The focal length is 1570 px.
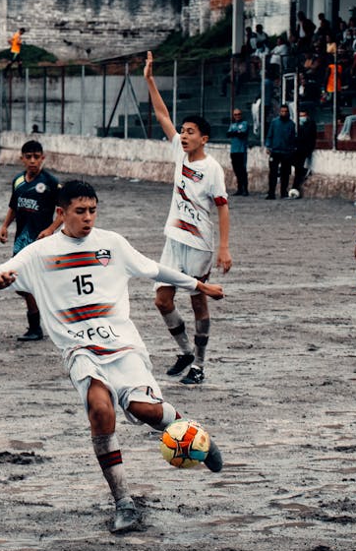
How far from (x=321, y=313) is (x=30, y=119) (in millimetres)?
33309

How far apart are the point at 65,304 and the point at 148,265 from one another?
20.9 inches

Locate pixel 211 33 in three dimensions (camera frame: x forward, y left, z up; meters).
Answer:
(61.32, -1.34, 9.45)

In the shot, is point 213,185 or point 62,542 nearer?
point 62,542

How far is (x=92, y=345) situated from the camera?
798cm

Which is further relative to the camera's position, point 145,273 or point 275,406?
point 275,406

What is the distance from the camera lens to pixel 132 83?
142ft

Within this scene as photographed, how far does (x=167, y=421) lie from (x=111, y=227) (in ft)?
63.0

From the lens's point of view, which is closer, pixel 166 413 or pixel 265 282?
pixel 166 413

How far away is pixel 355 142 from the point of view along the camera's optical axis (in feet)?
104

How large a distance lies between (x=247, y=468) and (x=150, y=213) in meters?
21.0

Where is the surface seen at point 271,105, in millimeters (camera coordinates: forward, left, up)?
(35681, -2134, 3852)

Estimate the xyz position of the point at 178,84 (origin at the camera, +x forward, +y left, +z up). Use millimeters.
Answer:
(39051, -16, 4766)

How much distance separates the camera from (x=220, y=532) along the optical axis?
305 inches

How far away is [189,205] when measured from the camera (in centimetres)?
1268

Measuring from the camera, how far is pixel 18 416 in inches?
425

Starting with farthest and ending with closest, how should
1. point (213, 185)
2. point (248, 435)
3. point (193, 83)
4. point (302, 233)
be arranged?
1. point (193, 83)
2. point (302, 233)
3. point (213, 185)
4. point (248, 435)

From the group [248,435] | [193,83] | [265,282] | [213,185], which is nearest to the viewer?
[248,435]

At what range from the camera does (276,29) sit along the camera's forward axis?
54.2m

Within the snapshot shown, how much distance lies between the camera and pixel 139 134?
4227 centimetres

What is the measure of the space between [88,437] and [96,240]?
7.40 ft

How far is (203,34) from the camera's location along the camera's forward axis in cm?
6211

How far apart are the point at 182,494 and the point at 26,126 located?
40654 millimetres
